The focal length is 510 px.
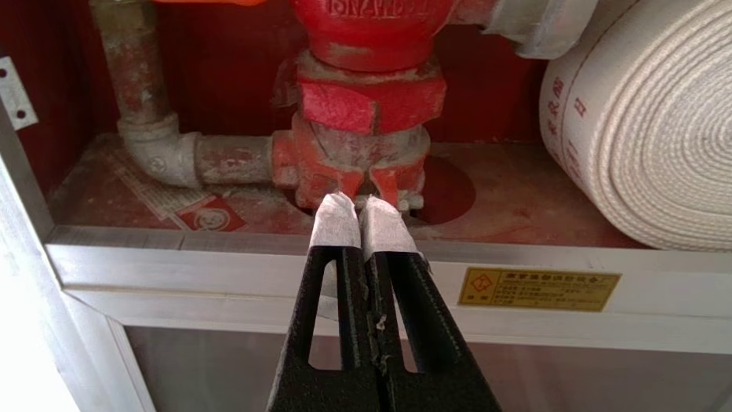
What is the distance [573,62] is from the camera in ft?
1.109

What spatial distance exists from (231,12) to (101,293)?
223 millimetres

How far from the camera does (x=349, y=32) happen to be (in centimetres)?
27.5

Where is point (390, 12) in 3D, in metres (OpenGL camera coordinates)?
(0.012, 0.097, -0.266)

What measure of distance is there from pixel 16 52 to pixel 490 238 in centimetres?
32.2

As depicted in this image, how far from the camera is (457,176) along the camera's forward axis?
413mm

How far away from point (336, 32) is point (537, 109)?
21.9 centimetres

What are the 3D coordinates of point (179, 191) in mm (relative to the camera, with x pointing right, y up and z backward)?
(-141, 11, -378)

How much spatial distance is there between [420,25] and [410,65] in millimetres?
28

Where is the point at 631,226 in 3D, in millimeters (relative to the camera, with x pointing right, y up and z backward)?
(170, -14, -345)

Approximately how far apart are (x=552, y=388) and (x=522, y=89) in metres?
0.235

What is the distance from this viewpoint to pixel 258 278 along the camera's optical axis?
0.327 meters

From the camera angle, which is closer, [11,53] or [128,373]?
[11,53]

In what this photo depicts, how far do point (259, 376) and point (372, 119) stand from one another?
228 millimetres

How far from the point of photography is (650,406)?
0.420 m

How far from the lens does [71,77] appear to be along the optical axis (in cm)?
37.8

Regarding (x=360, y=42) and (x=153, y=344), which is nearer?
(x=360, y=42)

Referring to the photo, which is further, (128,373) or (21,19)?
(128,373)

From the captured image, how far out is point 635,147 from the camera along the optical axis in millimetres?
317

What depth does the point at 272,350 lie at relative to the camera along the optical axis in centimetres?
38.1

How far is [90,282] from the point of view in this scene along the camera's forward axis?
0.329 m
